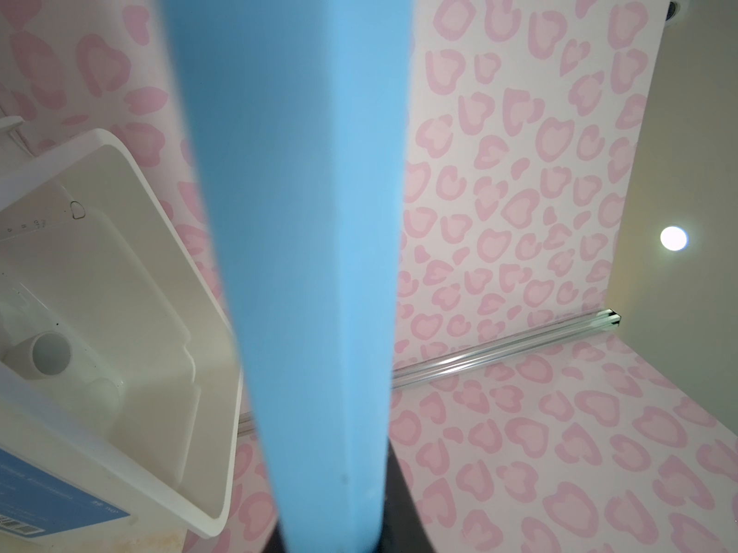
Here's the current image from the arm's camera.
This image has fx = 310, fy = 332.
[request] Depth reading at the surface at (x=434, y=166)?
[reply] 541 mm
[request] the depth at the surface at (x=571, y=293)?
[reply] 747 mm
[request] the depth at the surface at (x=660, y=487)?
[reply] 524 mm
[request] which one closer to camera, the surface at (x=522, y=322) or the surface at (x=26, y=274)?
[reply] the surface at (x=26, y=274)
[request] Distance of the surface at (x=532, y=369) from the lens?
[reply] 720 mm
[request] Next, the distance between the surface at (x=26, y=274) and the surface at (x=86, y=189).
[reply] 127 mm
